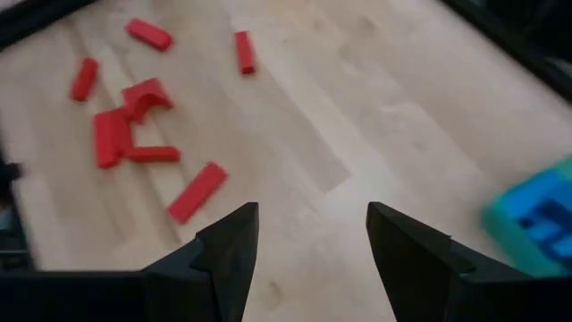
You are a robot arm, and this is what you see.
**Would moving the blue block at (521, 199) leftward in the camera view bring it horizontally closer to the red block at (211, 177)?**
Yes

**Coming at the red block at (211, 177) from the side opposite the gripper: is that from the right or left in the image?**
Left

